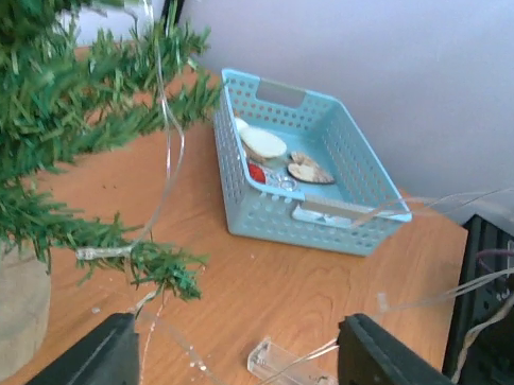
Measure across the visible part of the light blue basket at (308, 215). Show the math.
Real size ~ 22.9 cm
Edge pixels: (217, 149), (388, 178)
Size in pixels = sqrt((388 - 217)**2 + (178 - 149)**2) = 173 px
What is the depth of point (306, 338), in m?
0.40
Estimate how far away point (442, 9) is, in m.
0.65
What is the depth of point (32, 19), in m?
0.15
